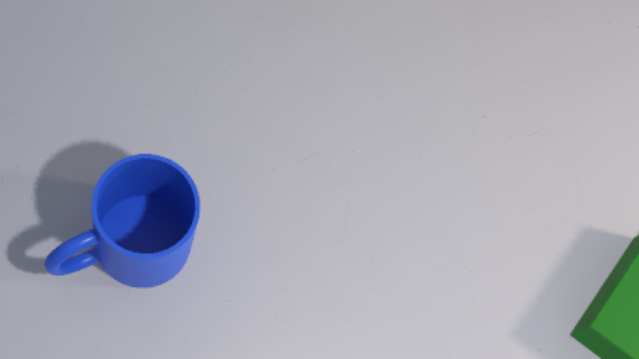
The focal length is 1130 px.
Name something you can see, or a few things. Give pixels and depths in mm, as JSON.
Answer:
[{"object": "mug", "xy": [137, 221], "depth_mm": 765}]

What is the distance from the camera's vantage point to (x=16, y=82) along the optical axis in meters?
0.78

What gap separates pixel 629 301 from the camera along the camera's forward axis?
0.78 m

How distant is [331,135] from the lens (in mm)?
812

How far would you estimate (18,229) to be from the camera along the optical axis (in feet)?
2.47

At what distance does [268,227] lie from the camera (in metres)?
0.78

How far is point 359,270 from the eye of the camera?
0.79m

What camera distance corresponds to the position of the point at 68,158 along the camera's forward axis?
2.538 feet

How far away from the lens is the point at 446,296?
791mm
